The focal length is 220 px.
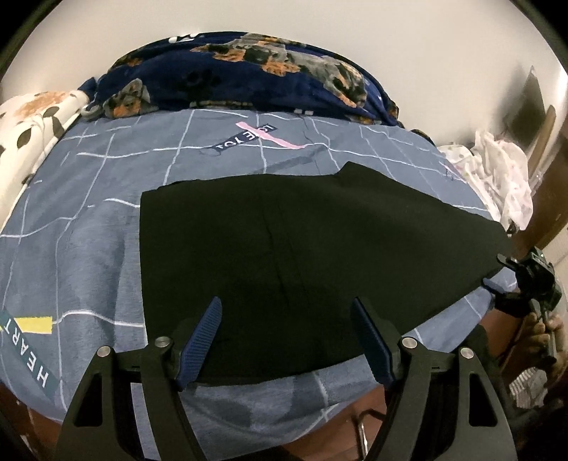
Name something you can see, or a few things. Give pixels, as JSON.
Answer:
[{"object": "white floral pillow", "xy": [32, 131]}, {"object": "blue grid-patterned bed sheet", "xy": [89, 248]}]

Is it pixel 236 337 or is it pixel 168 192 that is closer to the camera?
pixel 236 337

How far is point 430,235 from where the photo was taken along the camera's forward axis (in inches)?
10.16

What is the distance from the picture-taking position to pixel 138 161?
235 mm

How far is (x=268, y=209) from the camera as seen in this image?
0.198 m

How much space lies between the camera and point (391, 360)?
6.2 centimetres

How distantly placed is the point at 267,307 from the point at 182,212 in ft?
0.335

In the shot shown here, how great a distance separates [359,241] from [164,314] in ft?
0.611

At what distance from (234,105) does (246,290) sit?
1.233 ft

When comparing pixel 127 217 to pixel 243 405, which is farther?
pixel 127 217

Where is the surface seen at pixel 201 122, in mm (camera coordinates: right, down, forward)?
(-142, -201, 316)

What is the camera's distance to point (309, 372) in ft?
0.471

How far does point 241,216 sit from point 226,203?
1.8 cm

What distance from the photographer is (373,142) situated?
42.8 cm

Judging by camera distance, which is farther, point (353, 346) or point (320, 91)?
point (320, 91)

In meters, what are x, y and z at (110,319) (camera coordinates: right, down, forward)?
(-0.137, 0.063, 0.122)

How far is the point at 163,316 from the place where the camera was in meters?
0.124

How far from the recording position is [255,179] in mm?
209
